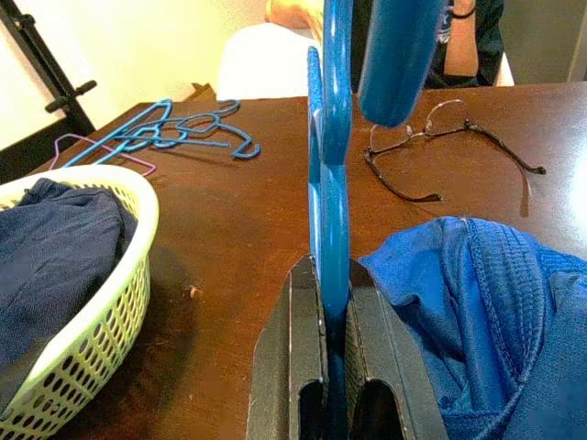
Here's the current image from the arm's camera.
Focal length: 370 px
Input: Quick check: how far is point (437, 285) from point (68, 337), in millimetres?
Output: 208 millimetres
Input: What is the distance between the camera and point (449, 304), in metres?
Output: 0.22 metres
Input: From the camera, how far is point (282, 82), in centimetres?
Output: 80 centimetres
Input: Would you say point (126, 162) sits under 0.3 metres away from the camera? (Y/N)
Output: N
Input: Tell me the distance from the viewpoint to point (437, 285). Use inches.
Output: 9 inches
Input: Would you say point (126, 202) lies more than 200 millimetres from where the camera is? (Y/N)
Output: Y
